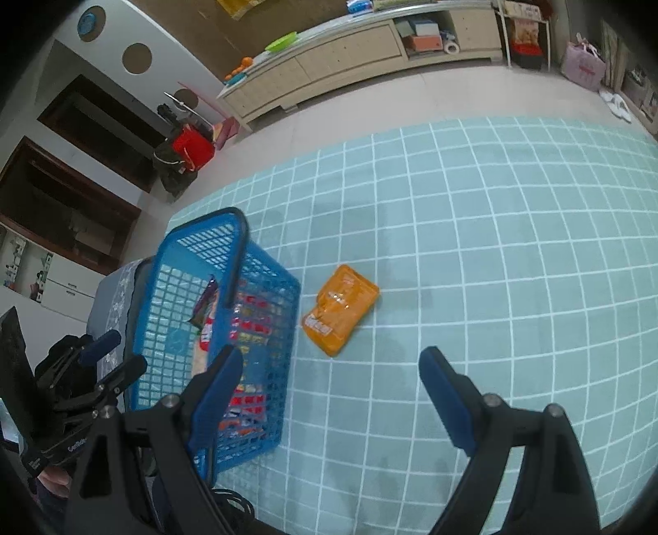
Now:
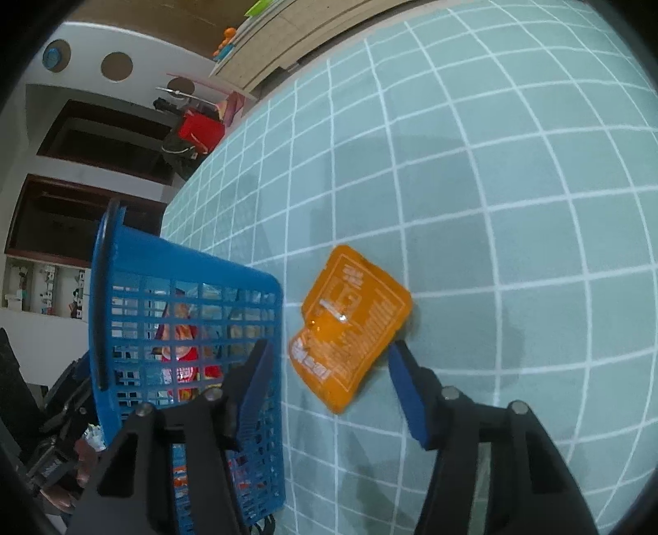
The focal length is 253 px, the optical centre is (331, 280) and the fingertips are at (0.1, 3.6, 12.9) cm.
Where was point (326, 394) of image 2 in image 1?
[326, 344]
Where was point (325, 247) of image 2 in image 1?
[332, 265]
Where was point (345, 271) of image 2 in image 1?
[344, 278]
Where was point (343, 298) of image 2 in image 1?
[342, 291]
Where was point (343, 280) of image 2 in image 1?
[343, 282]
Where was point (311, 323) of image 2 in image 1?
[323, 303]
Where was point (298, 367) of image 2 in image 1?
[309, 330]
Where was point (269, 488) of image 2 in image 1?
[268, 433]
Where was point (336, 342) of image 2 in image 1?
[336, 313]
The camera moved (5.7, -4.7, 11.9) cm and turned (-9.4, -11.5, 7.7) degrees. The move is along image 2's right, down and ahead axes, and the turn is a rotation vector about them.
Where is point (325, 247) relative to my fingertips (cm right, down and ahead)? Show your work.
In image 1: (332, 265)
Lens distortion: small
Without the rotation = (332, 265) rotated by (9.4, 11.5, -7.7) degrees = (379, 218)
Disparity in x = 379 - 325 = 54 px
Pixels from centre = 379 - 331 = 48 px
Depth = (focal length * move right - pixels from centre * move ahead) / disparity = (253 * 5.7 - 48 * 11.9) / 54 = (1442.1 - 571.2) / 54 = 870.9 / 54 = 16.1 cm
Right of the camera = (x - centre x) * depth / focal length = (325 - 331) * 16.1 / 253 = -0.4 cm
Down from the camera = (y - centre y) * depth / focal length = (247 - 280) * 16.1 / 253 = -2.1 cm
Offset = (right, down, depth) - fingertips = (-0.4, -2.1, 16.1) - (0.1, 3.6, 12.9) = (-0.5, -5.7, 3.2) cm
Would the fingertips close on that exact spot? no
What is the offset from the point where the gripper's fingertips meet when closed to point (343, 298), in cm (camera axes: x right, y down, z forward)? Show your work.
In image 1: (342, 291)
Lens distortion: small
Without the rotation = (342, 291) rotated by (9.4, 11.5, -7.7) degrees = (393, 244)
Disparity in y = 244 - 298 = -54 px
Pixels from centre = 244 - 280 = -36 px
Depth = (focal length * move down - pixels from centre * move ahead) / disparity = (253 * (-4.7) - (-36) * 11.9) / (-54) = (-1189.1 - (-428.4)) / (-54) = -760.7 / (-54) = 14.1 cm
Right of the camera = (x - centre x) * depth / focal length = (343 - 331) * 14.1 / 253 = 0.7 cm
Down from the camera = (y - centre y) * depth / focal length = (298 - 280) * 14.1 / 253 = 1.0 cm
Offset = (right, down, depth) - fingertips = (0.7, 1.0, 14.1) - (0.1, 3.6, 12.9) = (0.6, -2.6, 1.2) cm
Would the fingertips close on that exact spot? no
